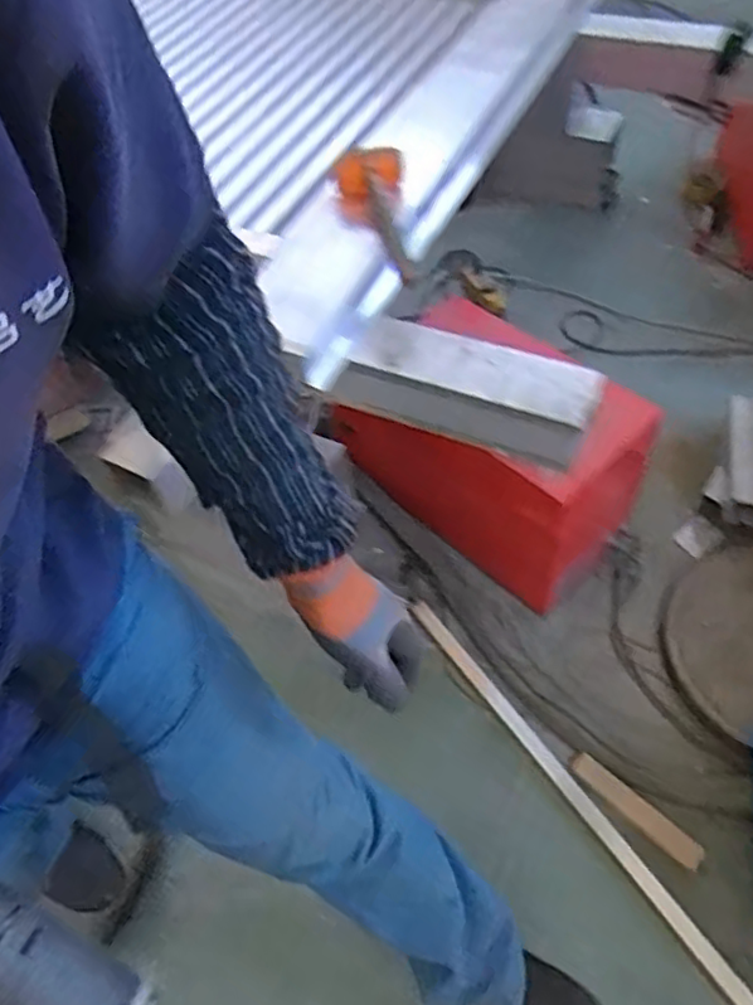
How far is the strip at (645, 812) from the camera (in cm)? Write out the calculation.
Edges: (572, 757), (700, 864)
Physical span parallel to the image plane ≈ 25.1 cm
Span in pixels = √((700 - 572)² + (864 - 757)²) = 167 px
Focal length ≈ 740 px
Depth = focal length × physical span / span in pixels = 740 × 25.1 / 167 = 111.2 cm
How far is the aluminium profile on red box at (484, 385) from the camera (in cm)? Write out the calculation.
Edges: (352, 353), (587, 424)
Physical span parallel to the image plane ≈ 33.5 cm
Span in pixels = √((587 - 352)² + (424 - 353)²) = 245 px
Depth = focal length × physical span / span in pixels = 740 × 33.5 / 245 = 101.2 cm
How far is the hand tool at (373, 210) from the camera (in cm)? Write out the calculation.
Edges: (385, 146), (403, 284)
Physical span parallel to the image plane ≈ 20.3 cm
Span in pixels = √((403 - 385)² + (284 - 146)²) = 139 px
Depth = focal length × physical span / span in pixels = 740 × 20.3 / 139 = 108.1 cm
